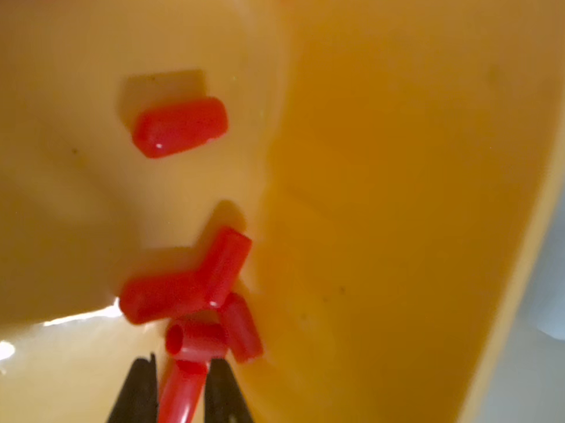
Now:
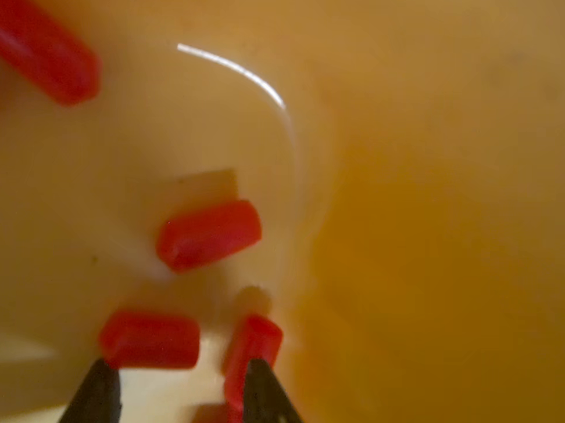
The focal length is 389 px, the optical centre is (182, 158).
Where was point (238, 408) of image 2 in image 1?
[215, 303]
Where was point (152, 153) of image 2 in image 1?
[126, 46]
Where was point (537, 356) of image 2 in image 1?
[462, 185]
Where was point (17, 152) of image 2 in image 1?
out of view
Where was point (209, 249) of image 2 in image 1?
[182, 138]
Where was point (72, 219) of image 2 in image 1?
[53, 106]
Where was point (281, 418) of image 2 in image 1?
on the gripper
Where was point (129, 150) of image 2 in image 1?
[104, 41]
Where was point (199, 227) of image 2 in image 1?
[172, 117]
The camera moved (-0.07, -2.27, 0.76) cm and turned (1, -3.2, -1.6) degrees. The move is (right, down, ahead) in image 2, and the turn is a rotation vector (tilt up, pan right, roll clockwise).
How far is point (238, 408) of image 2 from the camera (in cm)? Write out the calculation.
In image 1: (215, 303)
Lens distortion: small, but non-square pixels can throw off triangulation
Depth by eye ~ 10.8 cm
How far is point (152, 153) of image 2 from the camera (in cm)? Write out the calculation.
In image 1: (126, 46)
Lens distortion: small, but non-square pixels can throw off triangulation
Depth by eye ~ 8.6 cm
